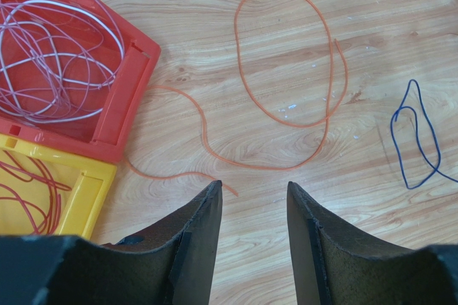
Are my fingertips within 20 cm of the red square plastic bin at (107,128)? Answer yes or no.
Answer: yes
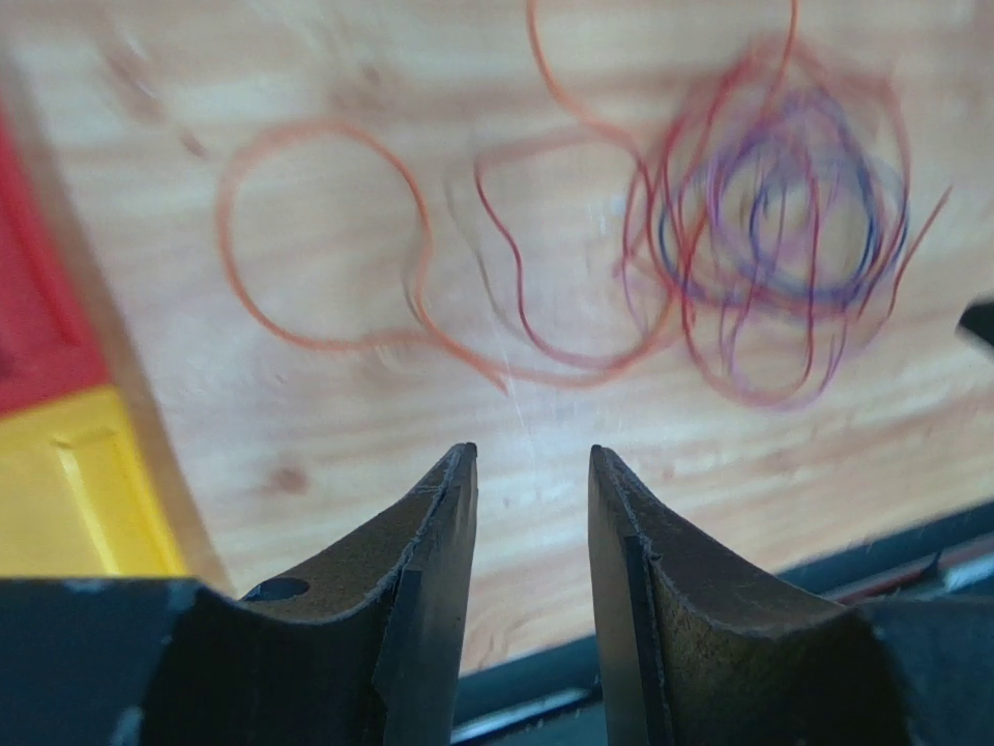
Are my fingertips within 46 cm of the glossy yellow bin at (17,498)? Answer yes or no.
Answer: yes
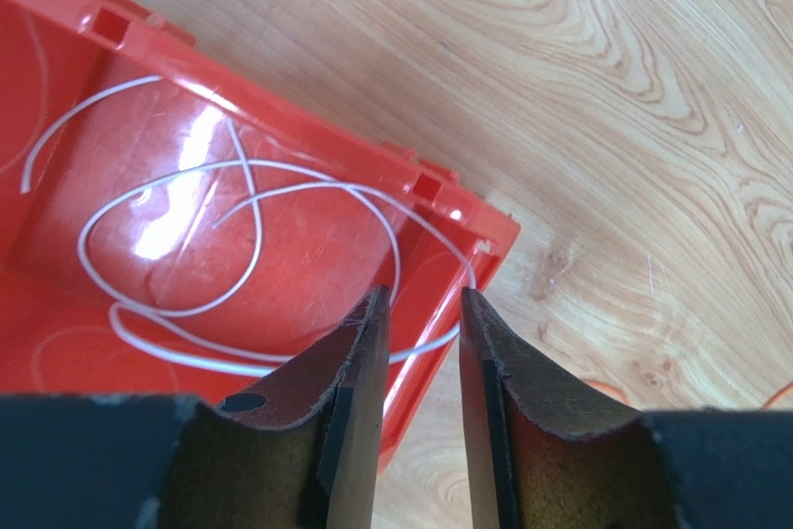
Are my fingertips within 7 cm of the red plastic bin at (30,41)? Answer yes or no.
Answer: no
